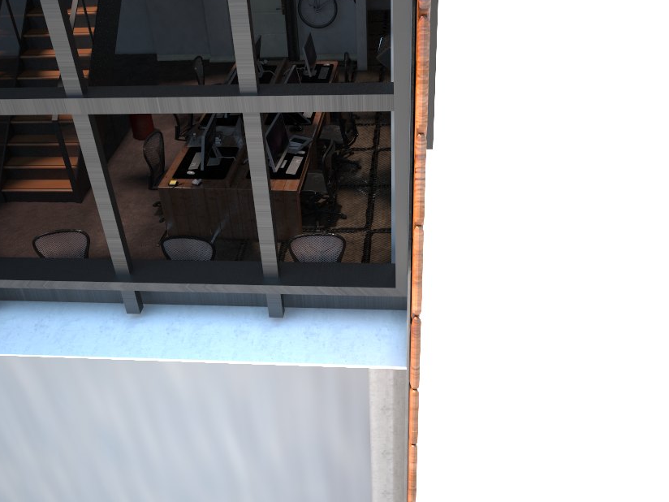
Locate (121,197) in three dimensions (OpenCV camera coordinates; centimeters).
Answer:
(-300, -75, 1006)

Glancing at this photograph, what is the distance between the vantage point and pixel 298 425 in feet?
12.9

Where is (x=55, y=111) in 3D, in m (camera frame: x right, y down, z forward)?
(-0.98, -0.49, 2.50)

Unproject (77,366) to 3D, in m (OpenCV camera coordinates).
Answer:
(-1.37, 0.62, 3.81)

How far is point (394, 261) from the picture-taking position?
3.22m

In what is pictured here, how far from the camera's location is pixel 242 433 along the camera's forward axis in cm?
401

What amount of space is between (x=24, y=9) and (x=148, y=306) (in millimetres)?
9168

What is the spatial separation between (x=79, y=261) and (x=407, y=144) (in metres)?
1.52

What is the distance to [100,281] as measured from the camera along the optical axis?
2.92 m

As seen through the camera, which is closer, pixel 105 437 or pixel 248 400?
pixel 248 400

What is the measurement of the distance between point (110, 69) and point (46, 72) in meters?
0.95

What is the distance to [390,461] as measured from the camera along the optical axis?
404 cm

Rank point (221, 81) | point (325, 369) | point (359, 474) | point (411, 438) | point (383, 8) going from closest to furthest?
point (411, 438)
point (325, 369)
point (359, 474)
point (221, 81)
point (383, 8)

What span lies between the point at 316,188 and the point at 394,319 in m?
6.24

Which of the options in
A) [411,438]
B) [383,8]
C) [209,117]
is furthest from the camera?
[383,8]

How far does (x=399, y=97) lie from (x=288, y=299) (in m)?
1.11

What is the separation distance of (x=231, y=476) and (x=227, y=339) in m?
1.61

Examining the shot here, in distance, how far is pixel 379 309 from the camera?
10.1 feet

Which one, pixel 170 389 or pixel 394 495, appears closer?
pixel 170 389

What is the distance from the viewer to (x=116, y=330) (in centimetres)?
304

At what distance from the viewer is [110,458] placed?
14.0 feet

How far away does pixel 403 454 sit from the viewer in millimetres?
3990

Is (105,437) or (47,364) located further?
(105,437)
